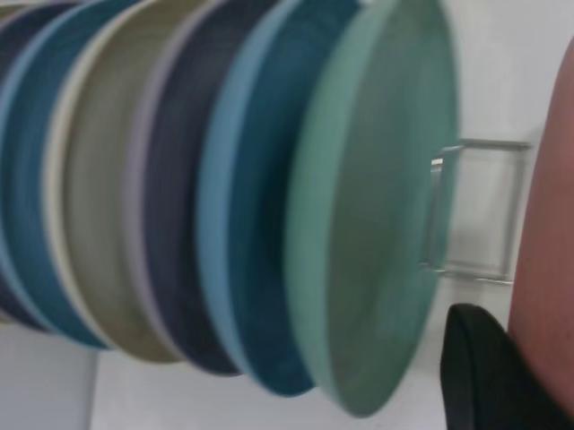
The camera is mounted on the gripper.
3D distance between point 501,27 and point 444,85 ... 7cm.
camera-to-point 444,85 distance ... 32cm.
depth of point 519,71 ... 34cm.
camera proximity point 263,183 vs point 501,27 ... Point 263,183.
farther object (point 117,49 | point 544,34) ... Point 544,34.
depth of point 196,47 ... 24cm.
